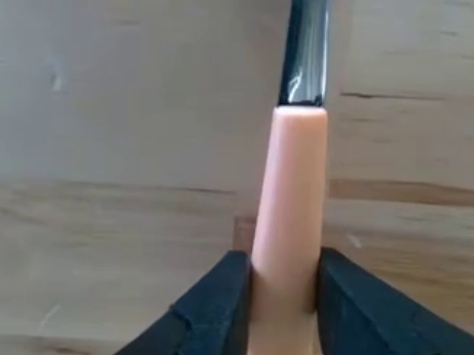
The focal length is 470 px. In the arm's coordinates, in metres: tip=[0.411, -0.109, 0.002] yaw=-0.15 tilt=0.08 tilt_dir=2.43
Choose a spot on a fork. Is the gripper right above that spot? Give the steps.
Fork: at (286, 209)
Spot straight below the gripper: (285, 268)
Offset right in the image ≈ -0.001 m
Offset up in the image ≈ 0.018 m
Image right, in the arm's axes = (cos(yaw), sin(yaw)) = (cos(-0.15), sin(-0.15)) = (0.989, -0.149)
Image up, in the arm's axes = (-sin(yaw), cos(yaw)) = (0.149, 0.989)
Move = offset right * image right + offset up * image up = -0.001 * (0.989, -0.149) + 0.018 * (0.149, 0.989) = (0.002, 0.018) m
Target = tip + move = (0.411, -0.109) + (0.002, 0.018) = (0.413, -0.091) m
Length of the move = sqrt(0.002^2 + 0.018^2) = 0.018 m
Lined up (within 0.02 m)? 0.018 < 0.02, so yes
